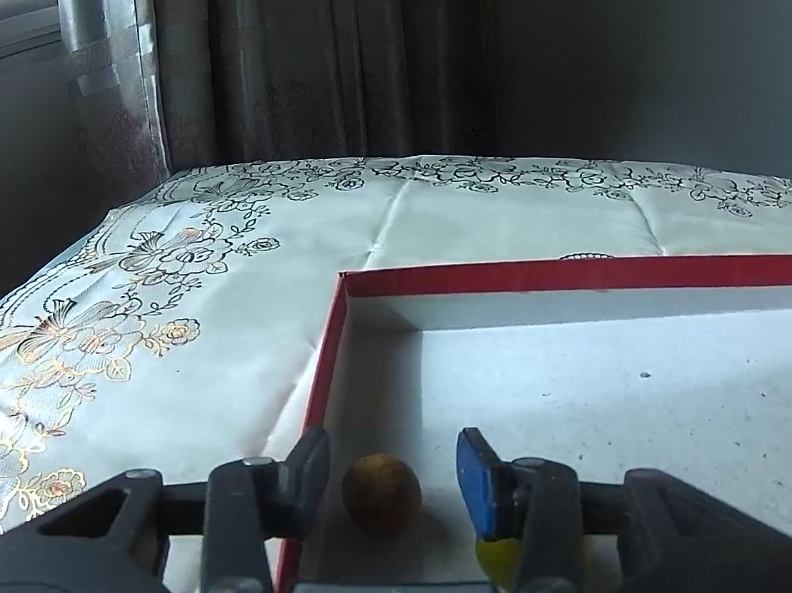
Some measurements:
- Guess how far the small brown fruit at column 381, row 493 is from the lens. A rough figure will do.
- Approx. 16 cm
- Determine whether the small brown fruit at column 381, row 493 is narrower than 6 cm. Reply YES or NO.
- YES
